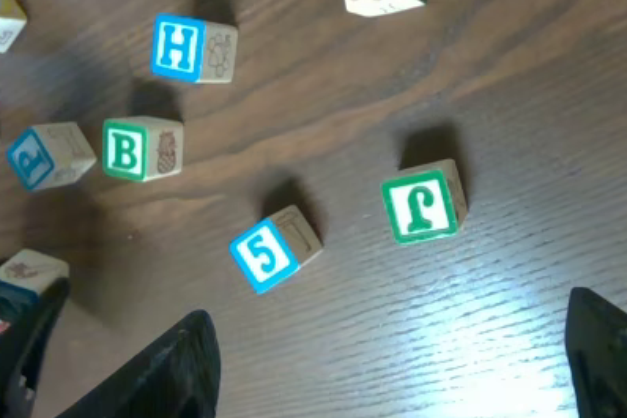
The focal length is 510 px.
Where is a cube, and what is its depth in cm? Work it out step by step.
Position in the image: (422, 194)
Edge pixels: (416, 167), (434, 238)
Size in pixels = √((434 - 416)² + (238 - 167)²) = 73 px
True size ≈ 3.3 cm
Depth = focal length · true size / size in pixels = 510 · 3.3 / 73 = 23.1 cm
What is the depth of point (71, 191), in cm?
33.2
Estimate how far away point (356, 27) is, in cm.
25.8
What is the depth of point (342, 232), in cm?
27.5
